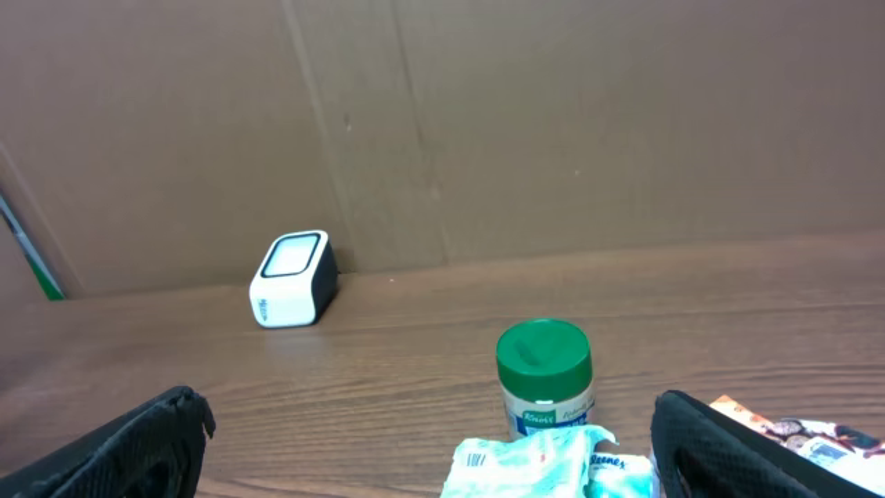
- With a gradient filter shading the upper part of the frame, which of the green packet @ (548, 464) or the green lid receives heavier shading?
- the green lid
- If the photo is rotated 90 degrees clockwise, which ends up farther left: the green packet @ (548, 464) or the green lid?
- the green packet
